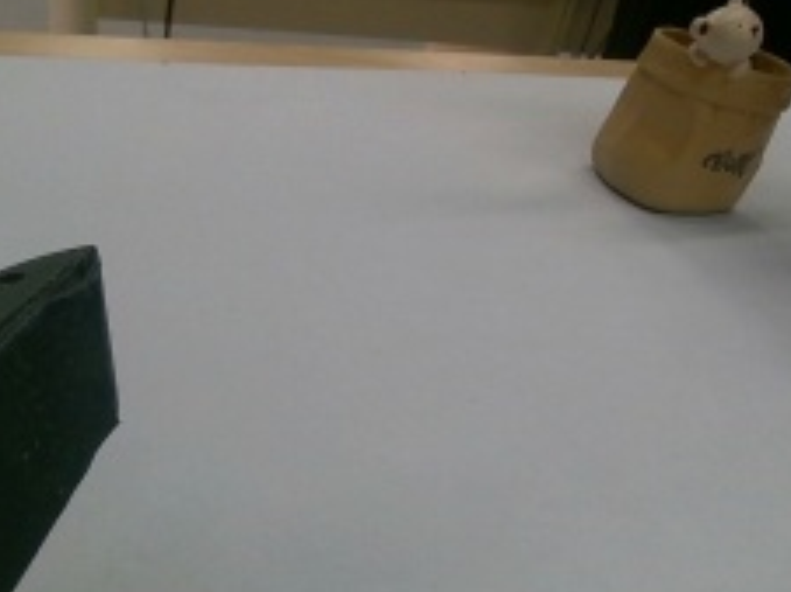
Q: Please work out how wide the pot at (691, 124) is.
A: Approximately 8 cm.
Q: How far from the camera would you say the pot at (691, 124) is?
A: Looks like 36 cm.
